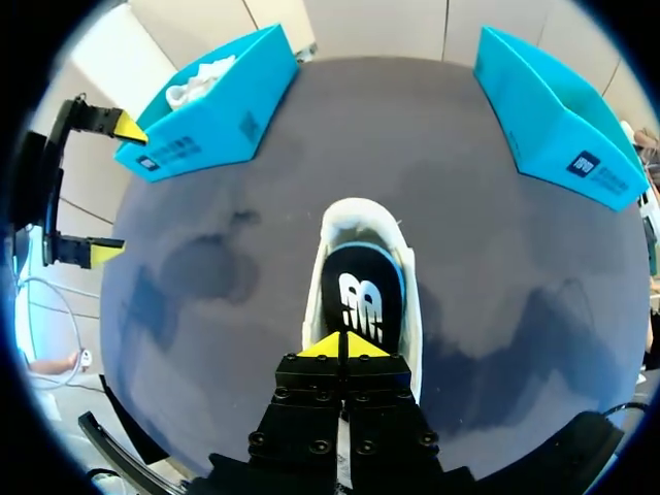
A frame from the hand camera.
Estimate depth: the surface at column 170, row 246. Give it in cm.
~29 centimeters
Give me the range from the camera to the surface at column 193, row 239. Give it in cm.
~28 centimeters
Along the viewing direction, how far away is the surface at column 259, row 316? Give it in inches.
~9 inches
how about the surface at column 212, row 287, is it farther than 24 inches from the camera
Nope
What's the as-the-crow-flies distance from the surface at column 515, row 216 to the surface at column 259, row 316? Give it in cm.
~35 centimeters
